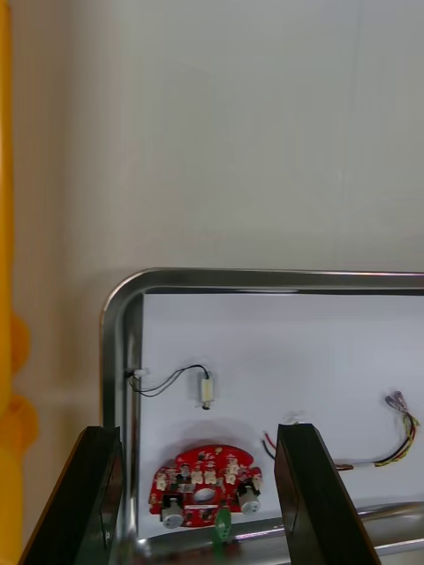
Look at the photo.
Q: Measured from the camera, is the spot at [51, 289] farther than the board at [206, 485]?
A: no
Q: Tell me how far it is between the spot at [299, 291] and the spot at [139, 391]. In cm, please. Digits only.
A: 14.7
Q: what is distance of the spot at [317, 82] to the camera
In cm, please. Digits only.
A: 25.7
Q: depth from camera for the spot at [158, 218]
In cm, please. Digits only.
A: 24.9
